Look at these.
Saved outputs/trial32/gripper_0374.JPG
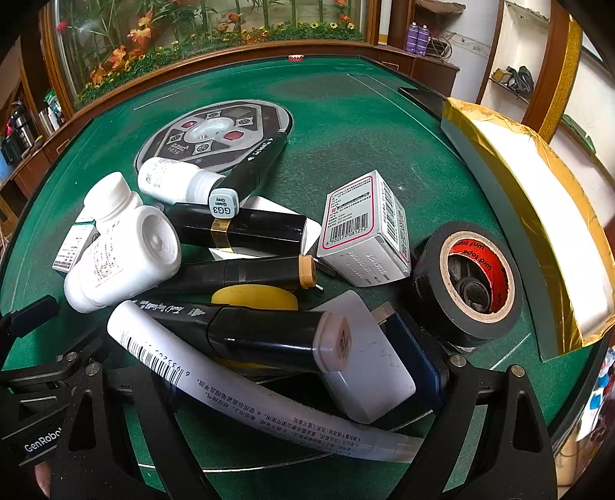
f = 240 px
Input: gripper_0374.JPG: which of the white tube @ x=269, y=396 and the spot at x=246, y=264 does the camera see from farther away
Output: The spot at x=246, y=264
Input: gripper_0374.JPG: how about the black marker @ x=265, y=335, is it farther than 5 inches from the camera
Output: Nope
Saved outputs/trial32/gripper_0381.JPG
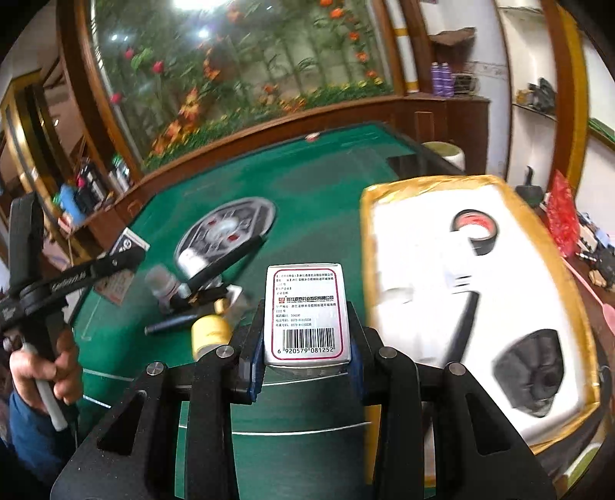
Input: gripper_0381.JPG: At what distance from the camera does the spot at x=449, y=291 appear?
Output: 7.0 inches
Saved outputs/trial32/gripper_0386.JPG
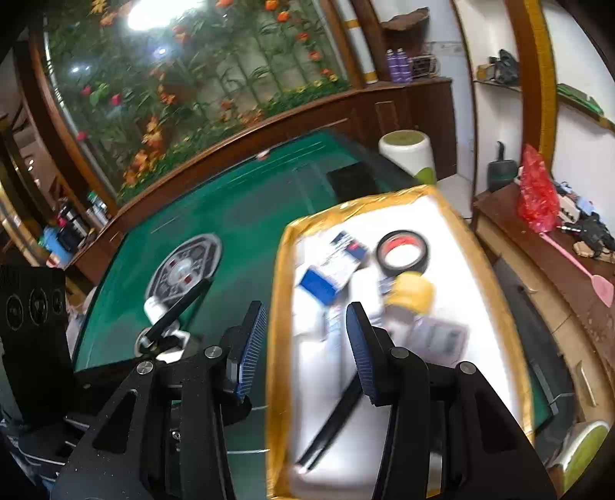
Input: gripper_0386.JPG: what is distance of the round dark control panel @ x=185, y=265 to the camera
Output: 15.8 inches
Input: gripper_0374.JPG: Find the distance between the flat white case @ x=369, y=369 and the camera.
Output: 3.1 inches
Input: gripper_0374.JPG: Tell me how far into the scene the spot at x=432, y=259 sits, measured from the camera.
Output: 4.0 inches
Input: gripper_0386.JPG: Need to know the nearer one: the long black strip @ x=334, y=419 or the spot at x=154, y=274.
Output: The long black strip @ x=334, y=419
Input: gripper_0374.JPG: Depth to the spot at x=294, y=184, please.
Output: 7.4 inches
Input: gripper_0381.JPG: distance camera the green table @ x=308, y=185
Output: 16.4 inches
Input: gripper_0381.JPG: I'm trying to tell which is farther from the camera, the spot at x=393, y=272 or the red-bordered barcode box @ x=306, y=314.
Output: The spot at x=393, y=272
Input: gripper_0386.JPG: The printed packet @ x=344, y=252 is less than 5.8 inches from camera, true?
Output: Nope
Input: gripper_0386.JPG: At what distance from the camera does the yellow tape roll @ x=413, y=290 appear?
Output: 7.1 inches
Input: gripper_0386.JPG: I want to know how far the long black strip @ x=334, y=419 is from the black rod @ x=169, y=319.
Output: 9.1 inches
